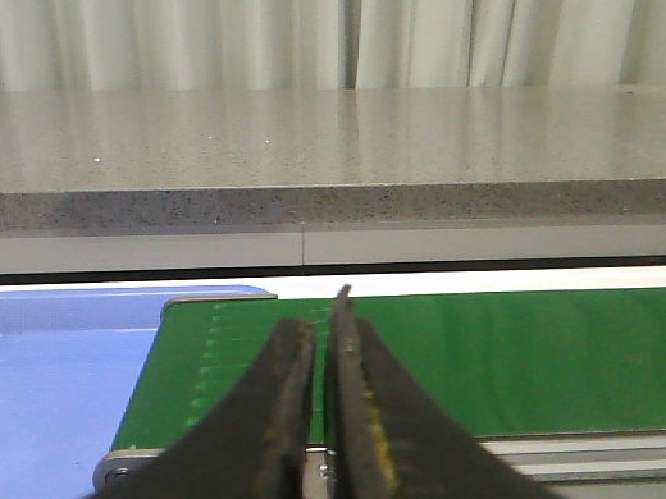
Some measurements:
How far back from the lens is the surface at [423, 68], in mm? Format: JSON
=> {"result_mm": 1191}
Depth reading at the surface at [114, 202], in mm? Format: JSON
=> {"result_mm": 590}
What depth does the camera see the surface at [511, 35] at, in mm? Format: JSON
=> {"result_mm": 1174}
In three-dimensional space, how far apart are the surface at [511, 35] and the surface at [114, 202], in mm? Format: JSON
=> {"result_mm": 875}
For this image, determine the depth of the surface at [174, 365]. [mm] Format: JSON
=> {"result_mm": 369}
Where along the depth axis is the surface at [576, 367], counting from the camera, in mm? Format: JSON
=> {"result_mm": 363}
